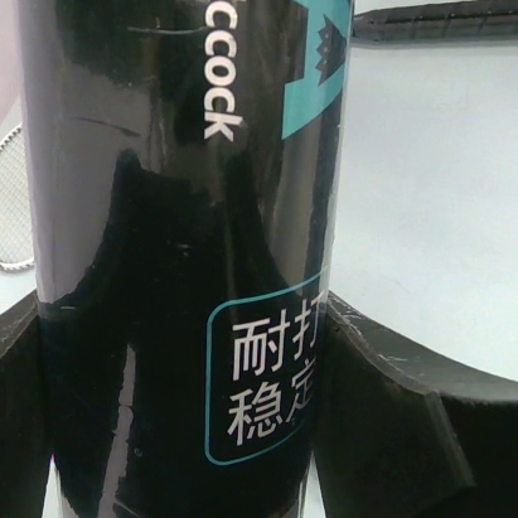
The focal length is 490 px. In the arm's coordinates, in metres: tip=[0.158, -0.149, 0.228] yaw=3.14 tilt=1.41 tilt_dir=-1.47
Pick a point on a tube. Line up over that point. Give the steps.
Tube: at (182, 44)
Where the gripper would land: (373, 393)
Error right in the picture ≈ 0.048 m (measured in the arm's xy plane; from this camera angle, the point appears left of the landing spot)
Error up in the picture ≈ 0.001 m
Picture right, in the arm's axes = (cos(yaw), sin(yaw)) = (cos(3.14), sin(3.14)) = (-1.000, 0.002)
Picture up, in the arm's axes = (-sin(yaw), cos(yaw)) = (-0.002, -1.000)
Move = error right * picture right + error up * picture up = 0.048 * (-1.000, 0.002) + 0.001 * (-0.002, -1.000) = (-0.048, -0.001) m
Target = tip + move = (0.158, -0.149) + (-0.048, -0.001) = (0.110, -0.150) m
Length of the move = sqrt((-0.048)^2 + (-0.001)^2) = 0.048 m
Lined up before moving (within 0.02 m)? 0.048 >= 0.02, so no
